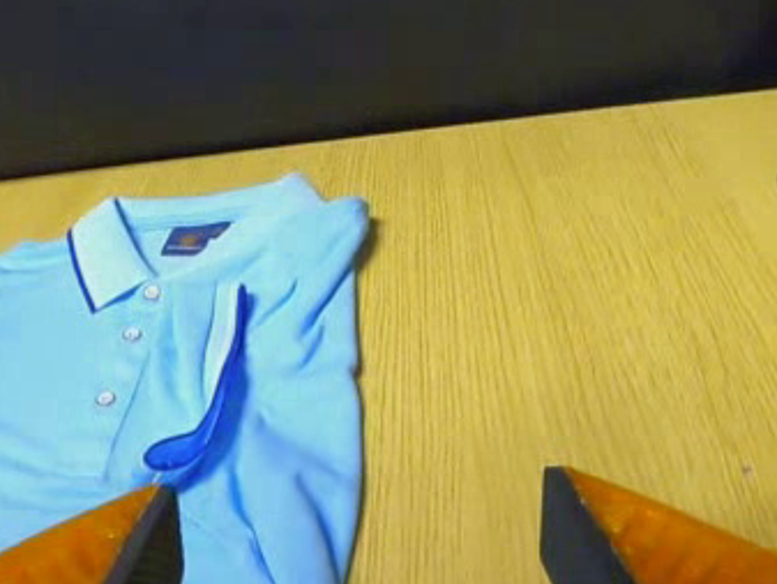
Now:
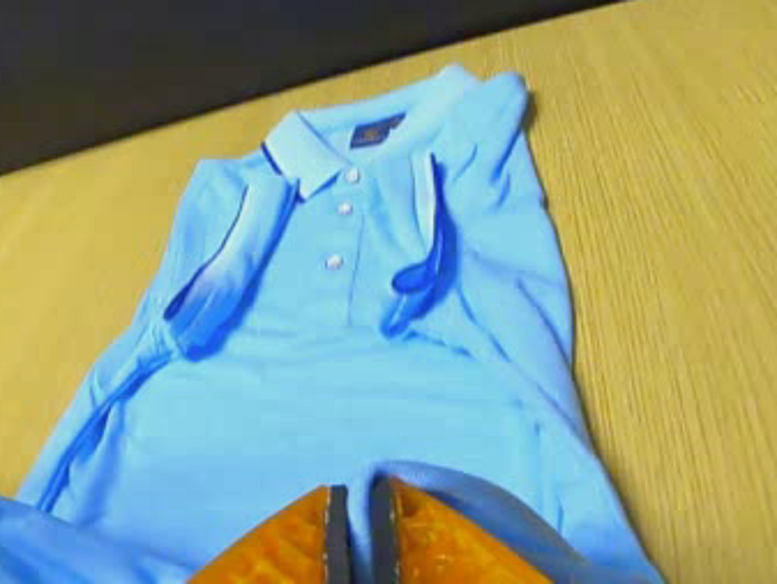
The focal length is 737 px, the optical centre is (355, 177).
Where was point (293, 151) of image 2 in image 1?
[99, 246]
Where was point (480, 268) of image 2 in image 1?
[261, 445]
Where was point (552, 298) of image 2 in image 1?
[336, 499]
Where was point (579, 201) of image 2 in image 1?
[395, 373]
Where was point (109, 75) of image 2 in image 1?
out of view
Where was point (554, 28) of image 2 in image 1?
[416, 143]
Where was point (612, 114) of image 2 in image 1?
[456, 263]
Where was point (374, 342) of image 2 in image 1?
hidden
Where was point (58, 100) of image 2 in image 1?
out of view
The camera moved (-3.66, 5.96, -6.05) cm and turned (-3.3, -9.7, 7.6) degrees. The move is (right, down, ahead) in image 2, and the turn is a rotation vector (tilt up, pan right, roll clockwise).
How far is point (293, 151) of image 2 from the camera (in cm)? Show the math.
Same point in image 1: (99, 246)
Lens distortion: too large to triangulate
Depth ≈ 51.4 cm
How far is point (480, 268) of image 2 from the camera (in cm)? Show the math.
Same point in image 1: (261, 445)
Lens distortion: too large to triangulate
Depth ≈ 34.8 cm
